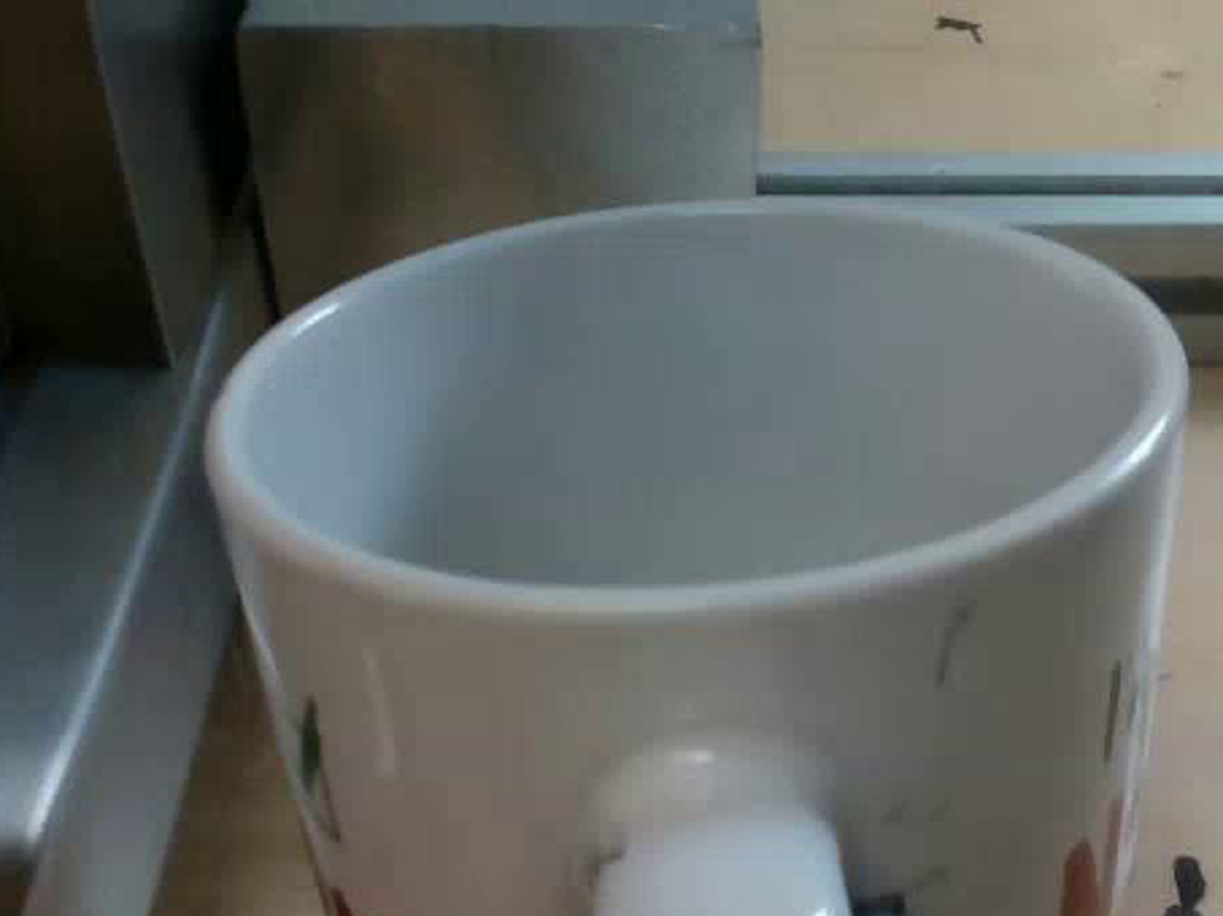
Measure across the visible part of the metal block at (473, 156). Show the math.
True span ≈ 7.7 cm
Endpoints: (252, 156), (757, 156)
Span in the image = 757 - 252 = 505 px
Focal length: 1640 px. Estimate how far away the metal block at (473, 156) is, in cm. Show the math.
Depth = focal length * true span / span in the image = 1640 * 7.7 / 505 = 25.0 cm
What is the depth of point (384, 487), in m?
0.162
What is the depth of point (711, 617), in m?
0.107
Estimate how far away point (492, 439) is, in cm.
17.3
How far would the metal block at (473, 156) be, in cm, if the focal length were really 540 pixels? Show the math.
Depth = focal length * true span / span in the image = 540 * 7.7 / 505 = 8.2 cm
